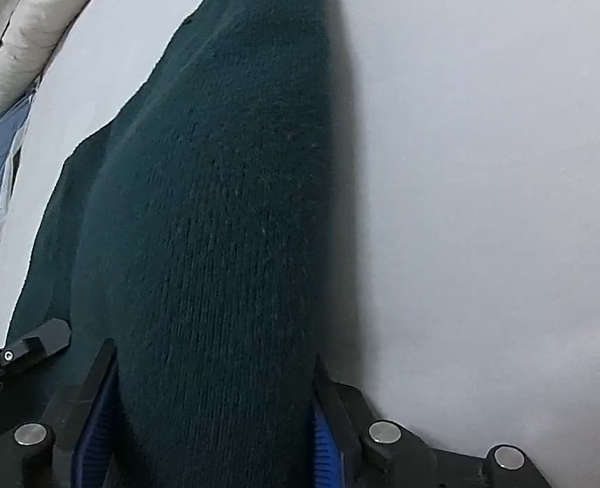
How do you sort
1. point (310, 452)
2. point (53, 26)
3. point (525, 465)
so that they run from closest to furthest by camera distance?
point (525, 465), point (310, 452), point (53, 26)

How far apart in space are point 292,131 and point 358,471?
0.078 m

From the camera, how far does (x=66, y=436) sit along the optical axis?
0.227ft

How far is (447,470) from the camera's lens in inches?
2.89

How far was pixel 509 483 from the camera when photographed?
64 millimetres

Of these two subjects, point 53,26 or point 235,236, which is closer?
point 235,236

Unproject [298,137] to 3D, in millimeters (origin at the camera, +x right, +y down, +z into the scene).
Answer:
(0, -26, 105)

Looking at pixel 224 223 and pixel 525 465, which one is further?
pixel 224 223

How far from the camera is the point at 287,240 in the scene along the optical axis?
0.097 m

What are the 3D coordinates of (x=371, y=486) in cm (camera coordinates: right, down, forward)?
(1.5, 4.3, 6.9)

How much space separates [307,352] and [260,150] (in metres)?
0.048

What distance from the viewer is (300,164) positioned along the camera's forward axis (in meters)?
0.103

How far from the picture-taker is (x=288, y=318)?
93 mm

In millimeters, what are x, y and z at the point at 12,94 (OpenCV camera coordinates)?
(-750, -409, 919)

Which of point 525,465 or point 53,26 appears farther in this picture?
point 53,26

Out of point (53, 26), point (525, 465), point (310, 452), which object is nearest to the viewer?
point (525, 465)

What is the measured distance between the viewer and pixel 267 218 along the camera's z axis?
98 mm

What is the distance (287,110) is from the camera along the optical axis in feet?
0.352

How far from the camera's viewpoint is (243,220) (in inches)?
3.82

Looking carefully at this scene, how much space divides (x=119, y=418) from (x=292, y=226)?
61mm

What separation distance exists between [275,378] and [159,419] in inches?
1.08

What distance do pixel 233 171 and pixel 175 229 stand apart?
0.019 metres
